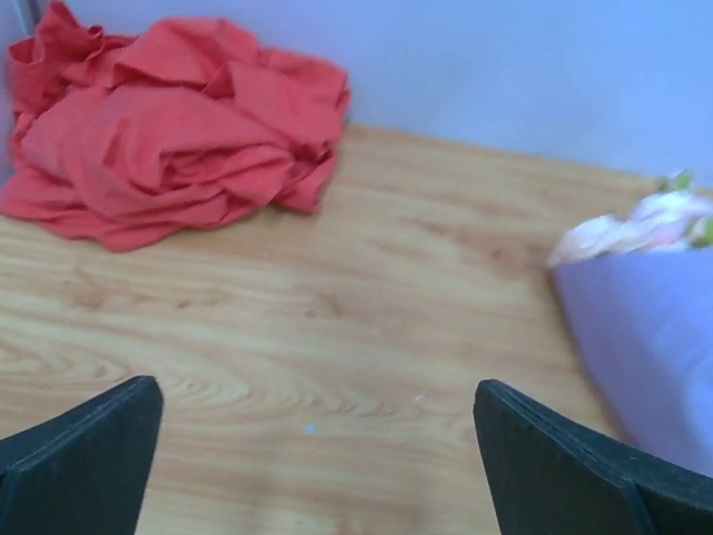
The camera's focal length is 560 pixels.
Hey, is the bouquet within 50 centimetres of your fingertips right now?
Yep
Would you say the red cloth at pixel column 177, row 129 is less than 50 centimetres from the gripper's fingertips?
Yep
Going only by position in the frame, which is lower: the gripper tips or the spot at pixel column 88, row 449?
The spot at pixel column 88, row 449
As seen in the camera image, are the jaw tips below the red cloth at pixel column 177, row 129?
Yep
